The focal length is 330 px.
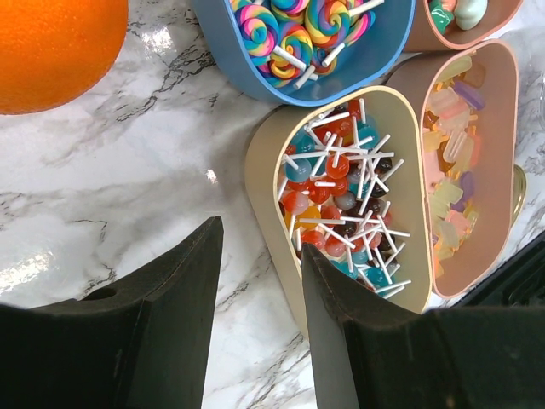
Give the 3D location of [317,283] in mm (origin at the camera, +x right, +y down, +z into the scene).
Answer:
(12, 22, 97)

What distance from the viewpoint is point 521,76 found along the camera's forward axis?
0.31 meters

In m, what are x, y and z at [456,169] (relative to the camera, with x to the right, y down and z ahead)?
(0.151, -0.033, 0.275)

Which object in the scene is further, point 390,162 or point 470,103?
point 470,103

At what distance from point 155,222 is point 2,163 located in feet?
0.23

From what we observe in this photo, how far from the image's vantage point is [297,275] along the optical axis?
18.7cm

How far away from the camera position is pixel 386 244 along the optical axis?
0.818 feet

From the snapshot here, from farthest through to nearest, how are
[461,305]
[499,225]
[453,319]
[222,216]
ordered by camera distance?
[461,305]
[499,225]
[222,216]
[453,319]

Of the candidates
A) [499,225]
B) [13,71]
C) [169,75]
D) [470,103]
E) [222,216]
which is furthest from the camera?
[499,225]

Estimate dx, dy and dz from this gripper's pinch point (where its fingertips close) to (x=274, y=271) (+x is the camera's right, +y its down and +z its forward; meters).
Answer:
(0.006, 0.024, 0.080)

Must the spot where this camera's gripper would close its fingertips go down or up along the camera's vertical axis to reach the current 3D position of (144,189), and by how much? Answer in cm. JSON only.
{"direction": "up", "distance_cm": 2.9}

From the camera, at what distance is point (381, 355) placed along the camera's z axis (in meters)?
0.04

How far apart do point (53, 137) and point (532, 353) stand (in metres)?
0.17

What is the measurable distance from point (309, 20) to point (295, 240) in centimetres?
12.6

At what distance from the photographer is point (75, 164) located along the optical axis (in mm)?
153

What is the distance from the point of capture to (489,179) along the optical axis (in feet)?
0.92

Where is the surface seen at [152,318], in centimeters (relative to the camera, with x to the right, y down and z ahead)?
(-2.5, 2.2, 6.7)

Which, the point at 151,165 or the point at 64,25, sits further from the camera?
the point at 151,165

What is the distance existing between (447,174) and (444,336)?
0.917ft

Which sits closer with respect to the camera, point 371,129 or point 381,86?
point 381,86

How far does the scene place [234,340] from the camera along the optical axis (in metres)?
0.23

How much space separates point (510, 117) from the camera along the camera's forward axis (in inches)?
9.59

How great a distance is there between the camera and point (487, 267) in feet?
0.94

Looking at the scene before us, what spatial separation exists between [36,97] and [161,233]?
0.10 metres

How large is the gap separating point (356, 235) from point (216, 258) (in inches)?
4.68

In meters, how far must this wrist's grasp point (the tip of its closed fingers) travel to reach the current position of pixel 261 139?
0.06

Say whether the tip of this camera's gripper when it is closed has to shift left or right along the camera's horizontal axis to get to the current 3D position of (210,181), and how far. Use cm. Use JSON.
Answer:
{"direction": "left", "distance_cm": 3.0}
